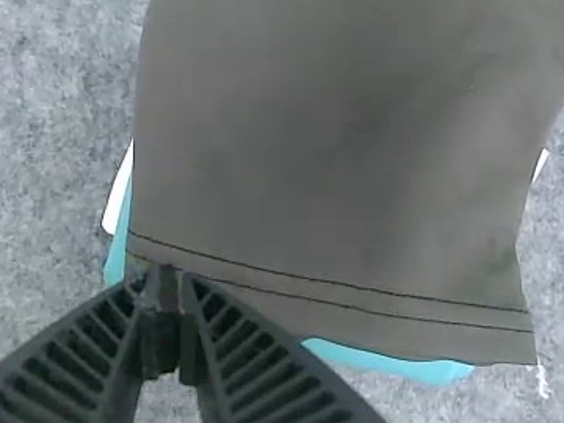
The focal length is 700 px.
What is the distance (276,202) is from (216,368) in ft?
0.434

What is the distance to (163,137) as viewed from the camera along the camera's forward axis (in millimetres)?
233

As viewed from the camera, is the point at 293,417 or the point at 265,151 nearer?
the point at 293,417

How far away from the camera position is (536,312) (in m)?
0.356

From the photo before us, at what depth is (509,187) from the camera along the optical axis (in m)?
0.259

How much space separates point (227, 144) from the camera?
0.773ft

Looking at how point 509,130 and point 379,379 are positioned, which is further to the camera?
point 379,379

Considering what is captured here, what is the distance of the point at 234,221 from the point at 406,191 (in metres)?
0.060

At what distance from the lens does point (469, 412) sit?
0.345 metres

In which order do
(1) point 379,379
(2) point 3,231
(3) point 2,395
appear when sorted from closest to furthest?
(3) point 2,395 < (2) point 3,231 < (1) point 379,379

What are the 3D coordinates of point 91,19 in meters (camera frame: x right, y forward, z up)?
(-0.078, 0.281, 0.079)

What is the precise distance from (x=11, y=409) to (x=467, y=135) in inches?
7.60

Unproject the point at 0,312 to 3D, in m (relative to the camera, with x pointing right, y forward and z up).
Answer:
(-0.110, 0.273, -0.040)

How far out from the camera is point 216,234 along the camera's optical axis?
0.236 metres

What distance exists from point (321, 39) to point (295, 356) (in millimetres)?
156

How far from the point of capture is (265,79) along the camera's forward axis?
23.7 cm

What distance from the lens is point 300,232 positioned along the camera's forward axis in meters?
0.240

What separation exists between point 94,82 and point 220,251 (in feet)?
0.322

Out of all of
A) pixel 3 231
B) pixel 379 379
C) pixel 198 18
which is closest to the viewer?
pixel 198 18

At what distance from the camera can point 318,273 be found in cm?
24.2

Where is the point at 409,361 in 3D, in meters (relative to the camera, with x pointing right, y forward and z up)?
(0.043, 0.247, -0.051)

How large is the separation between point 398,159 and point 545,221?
14.3cm

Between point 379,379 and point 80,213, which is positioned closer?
point 80,213
